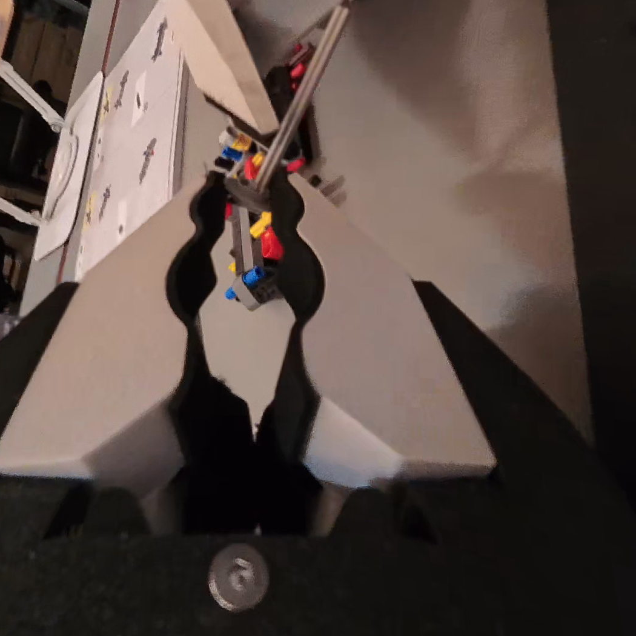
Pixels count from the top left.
Is the gap between the camera and pixel 33,37 smaller than 2 m? (yes/no)
=> No
Find the depth of pixel 11,76. [m]
=> About 0.472 m
From this vantage point, how far off is pixel 156,198 (m)?
=> About 0.329 m
